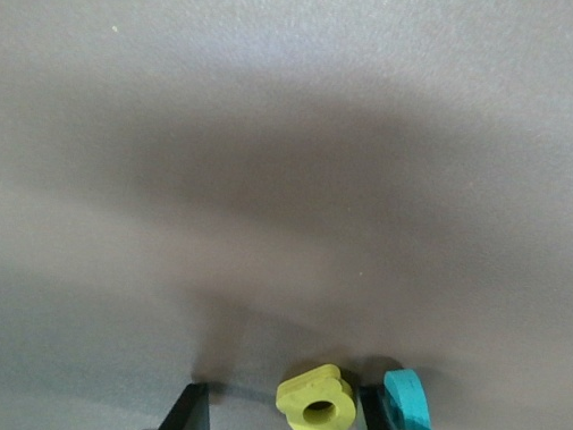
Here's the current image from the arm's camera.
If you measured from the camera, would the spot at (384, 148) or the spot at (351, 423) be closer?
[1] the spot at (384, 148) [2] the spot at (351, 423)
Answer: 1
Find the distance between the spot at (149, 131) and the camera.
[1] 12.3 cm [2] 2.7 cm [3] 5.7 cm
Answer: 1
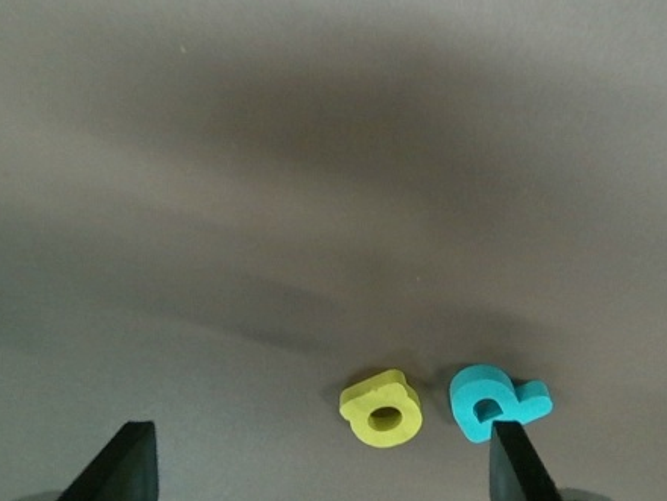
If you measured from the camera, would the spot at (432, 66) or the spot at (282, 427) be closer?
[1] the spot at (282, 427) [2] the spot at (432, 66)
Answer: 2
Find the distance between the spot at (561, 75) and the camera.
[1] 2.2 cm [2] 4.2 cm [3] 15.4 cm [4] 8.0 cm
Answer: 3
